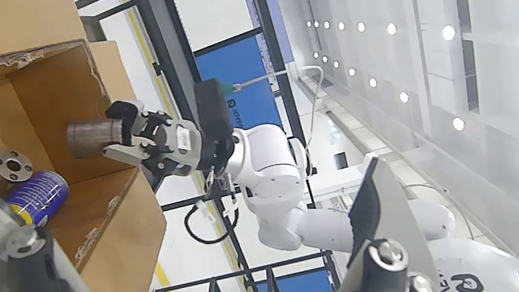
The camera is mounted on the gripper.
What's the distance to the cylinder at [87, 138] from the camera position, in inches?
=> ~15.8 in
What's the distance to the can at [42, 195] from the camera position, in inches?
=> ~17.7 in
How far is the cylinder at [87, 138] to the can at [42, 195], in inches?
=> ~5.0 in
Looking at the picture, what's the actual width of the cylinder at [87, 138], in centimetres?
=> ~4.3 cm
